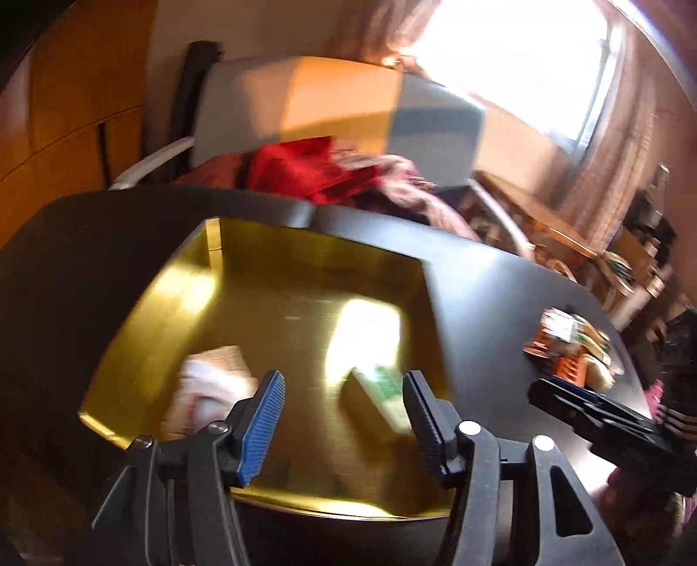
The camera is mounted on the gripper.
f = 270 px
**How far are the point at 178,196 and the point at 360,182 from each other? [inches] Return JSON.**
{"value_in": 16.6}

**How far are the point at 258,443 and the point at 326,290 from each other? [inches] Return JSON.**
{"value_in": 9.5}

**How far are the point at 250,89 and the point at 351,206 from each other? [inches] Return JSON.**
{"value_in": 25.7}

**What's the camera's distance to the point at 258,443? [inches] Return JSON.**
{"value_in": 3.1}

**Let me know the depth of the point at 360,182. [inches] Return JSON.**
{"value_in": 24.1}

